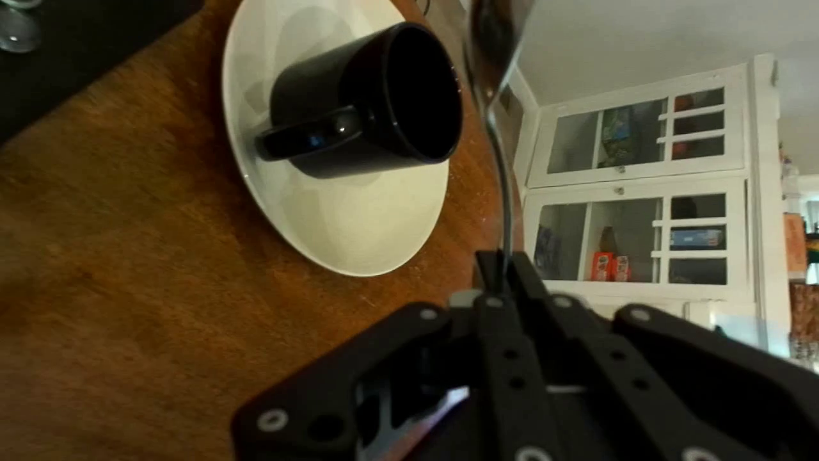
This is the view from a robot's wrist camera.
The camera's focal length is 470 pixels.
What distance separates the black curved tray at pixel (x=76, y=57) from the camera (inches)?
Estimated at 8.1 in.
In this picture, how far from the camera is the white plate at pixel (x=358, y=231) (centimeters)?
It's 35.4 cm away.
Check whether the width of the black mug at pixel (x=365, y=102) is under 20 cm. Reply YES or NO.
YES
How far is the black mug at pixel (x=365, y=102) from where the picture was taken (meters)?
Somewhere near 0.252 m.
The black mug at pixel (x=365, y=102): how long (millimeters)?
I make the black mug at pixel (x=365, y=102) about 123 mm.
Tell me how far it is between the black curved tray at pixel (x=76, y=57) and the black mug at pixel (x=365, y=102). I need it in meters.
That's roughly 0.130 m.
